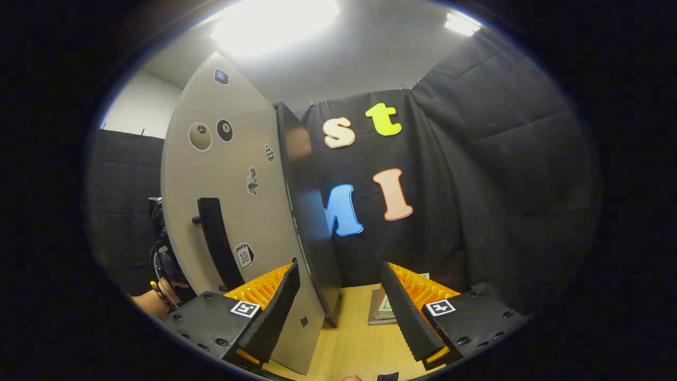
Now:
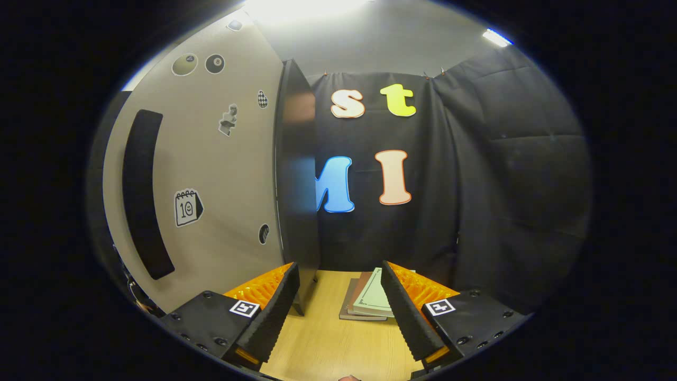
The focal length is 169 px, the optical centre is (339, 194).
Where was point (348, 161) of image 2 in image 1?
[349, 187]
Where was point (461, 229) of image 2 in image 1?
[464, 230]
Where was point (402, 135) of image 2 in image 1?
[393, 153]
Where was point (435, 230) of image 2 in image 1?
[440, 235]
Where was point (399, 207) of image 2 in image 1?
[403, 221]
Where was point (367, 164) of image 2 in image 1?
[367, 187]
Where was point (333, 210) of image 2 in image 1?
[345, 234]
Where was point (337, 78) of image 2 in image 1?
[323, 107]
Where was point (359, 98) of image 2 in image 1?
[348, 125]
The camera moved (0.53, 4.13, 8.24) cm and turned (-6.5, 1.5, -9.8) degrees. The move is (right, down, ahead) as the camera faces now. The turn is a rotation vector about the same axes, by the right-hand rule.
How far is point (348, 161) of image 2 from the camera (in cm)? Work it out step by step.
Match in image 1: (349, 187)
Lens distortion: small
Corrected for the turn = (349, 187) rotated by (6.5, -1.5, 9.8) degrees = (347, 169)
Parallax in y = 169 − 161 = 8 px, too small to triangulate
Depth ≈ 74.5 cm
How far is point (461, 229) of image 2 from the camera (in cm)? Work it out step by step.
Match in image 1: (464, 230)
Lens distortion: too large to triangulate
Depth ≈ 62.8 cm
